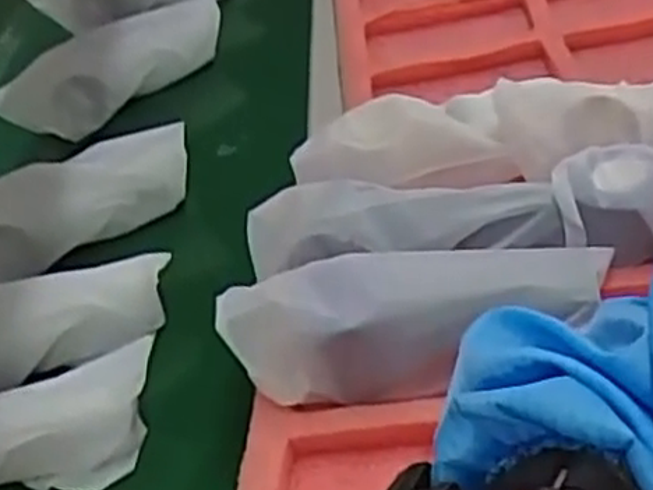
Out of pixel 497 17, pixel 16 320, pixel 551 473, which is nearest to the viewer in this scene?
pixel 551 473

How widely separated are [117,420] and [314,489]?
0.382 feet

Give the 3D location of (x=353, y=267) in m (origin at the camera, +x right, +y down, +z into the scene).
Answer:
(0.014, 0.012, 0.486)

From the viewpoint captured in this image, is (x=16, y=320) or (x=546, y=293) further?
(x=16, y=320)

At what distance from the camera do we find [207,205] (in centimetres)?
73.2

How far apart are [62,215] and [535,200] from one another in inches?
13.00

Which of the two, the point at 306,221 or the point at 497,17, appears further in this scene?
the point at 497,17

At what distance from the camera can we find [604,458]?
1.028 ft

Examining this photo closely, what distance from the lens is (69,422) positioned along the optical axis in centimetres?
50.4

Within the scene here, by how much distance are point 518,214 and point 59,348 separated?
0.280 m

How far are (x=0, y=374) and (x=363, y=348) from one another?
0.230 m

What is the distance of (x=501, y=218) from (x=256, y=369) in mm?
154

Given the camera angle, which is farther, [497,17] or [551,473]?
[497,17]

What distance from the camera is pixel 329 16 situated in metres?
0.834

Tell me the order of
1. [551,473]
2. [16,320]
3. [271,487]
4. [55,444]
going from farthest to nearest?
[16,320]
[55,444]
[271,487]
[551,473]

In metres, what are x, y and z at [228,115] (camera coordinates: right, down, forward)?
(-0.085, -0.113, 0.847)

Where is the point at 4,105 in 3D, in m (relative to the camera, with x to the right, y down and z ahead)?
(-0.247, -0.107, 0.763)

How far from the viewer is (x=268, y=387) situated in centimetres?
48.1

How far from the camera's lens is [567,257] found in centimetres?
49.5

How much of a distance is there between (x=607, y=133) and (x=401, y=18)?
0.322m

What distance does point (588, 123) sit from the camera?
531 millimetres

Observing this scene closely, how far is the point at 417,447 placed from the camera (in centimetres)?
46.7

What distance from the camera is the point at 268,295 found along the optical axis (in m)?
0.487
